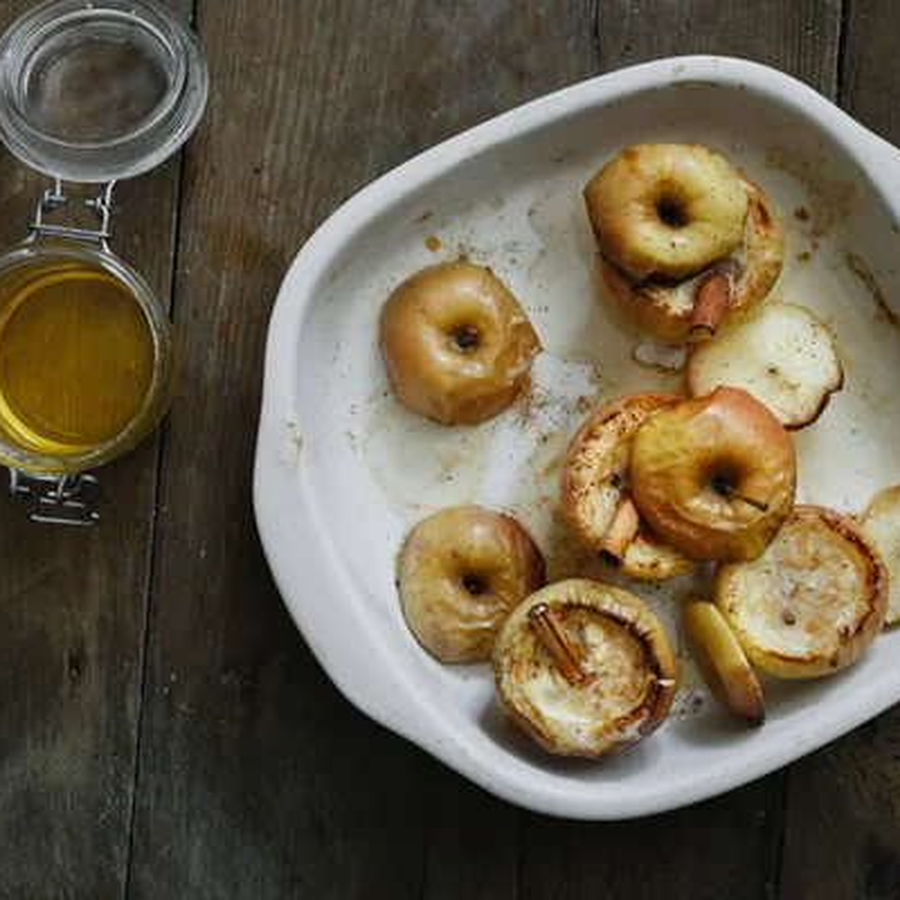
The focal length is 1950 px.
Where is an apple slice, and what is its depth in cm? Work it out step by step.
Pixel: (772, 363)
Opposite edges: (691, 354), (840, 370)
Size in the image = √((840 - 691)² + (370 - 354)²) = 150 px
Actual size ≈ 6.2 cm
Depth = focal length × actual size / size in the image = 1950 × 6.2 / 150 = 80.6 cm
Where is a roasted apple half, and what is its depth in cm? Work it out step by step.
Pixel: (682, 239)
Opposite edges: (617, 156), (741, 313)
Size in the image = √((741 - 617)² + (313 - 156)²) = 200 px
Actual size ≈ 8.1 cm
Depth = focal length × actual size / size in the image = 1950 × 8.1 / 200 = 79.0 cm
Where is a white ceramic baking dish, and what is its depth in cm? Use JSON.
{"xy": [511, 462], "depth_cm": 82.7}
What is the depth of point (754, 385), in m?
0.814
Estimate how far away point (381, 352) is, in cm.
82.7
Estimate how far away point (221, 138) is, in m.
0.842
